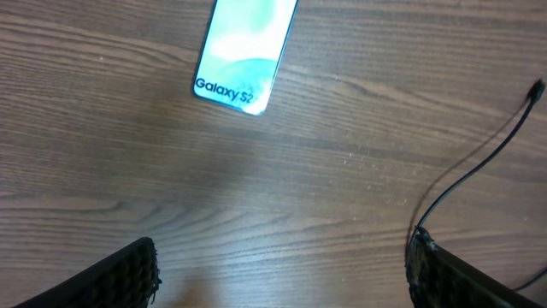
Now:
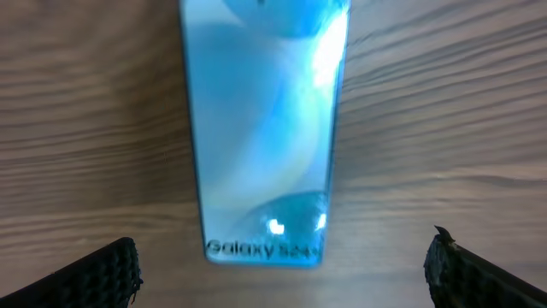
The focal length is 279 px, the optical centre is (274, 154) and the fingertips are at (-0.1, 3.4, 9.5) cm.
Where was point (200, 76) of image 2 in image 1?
out of view
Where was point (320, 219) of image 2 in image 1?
[270, 80]
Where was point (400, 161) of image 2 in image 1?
[318, 62]
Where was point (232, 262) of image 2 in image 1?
[208, 98]
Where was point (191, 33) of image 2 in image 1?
out of view
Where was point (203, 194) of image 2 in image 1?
[206, 46]
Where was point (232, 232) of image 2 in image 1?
[214, 76]
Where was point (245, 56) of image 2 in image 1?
out of view
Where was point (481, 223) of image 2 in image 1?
[352, 114]
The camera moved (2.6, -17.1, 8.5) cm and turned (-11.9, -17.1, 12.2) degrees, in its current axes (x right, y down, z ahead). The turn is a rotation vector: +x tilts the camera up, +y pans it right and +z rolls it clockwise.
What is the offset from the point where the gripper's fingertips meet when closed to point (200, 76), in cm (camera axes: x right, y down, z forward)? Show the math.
Match in image 1: out of view, so can't triangulate
Depth: about 13.1 cm
Right of the camera = (x - centre x) * depth / focal length = (200 - 274) * 13.1 / 279 = -3.5 cm
Down from the camera = (y - centre y) * depth / focal length = (76 - 154) * 13.1 / 279 = -3.7 cm
From the fingertips = (right, down, depth) - fingertips = (-3.5, -3.7, 13.1) - (-0.1, 3.4, 9.5) = (-3.4, -7.1, 3.6) cm
Between the fingers? no
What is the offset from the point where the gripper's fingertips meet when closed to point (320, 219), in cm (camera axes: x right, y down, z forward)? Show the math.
Match in image 1: (270, 80)
Lens distortion: small
Without the rotation = (270, 80) rotated by (11.9, 17.1, -12.2) degrees = (334, 3)
Parallax in y = 3 - 219 = -216 px
Pixels from centre = 3 - 154 = -151 px
Depth = (focal length * move down - pixels from centre * move ahead) / parallax = (279 * (-17.1) - (-151) * 8.5) / (-216) = (-4770.9 - (-1283.5)) / (-216) = -3487.4 / (-216) = 16.1 cm
Right of the camera = (x - centre x) * depth / focal length = (320 - 274) * 16.1 / 279 = 2.7 cm
Down from the camera = (y - centre y) * depth / focal length = (219 - 154) * 16.1 / 279 = 3.8 cm
From the fingertips = (right, down, depth) - fingertips = (2.7, 3.8, 16.1) - (-0.1, 3.4, 9.5) = (2.8, 0.4, 6.6) cm
Between the fingers? no
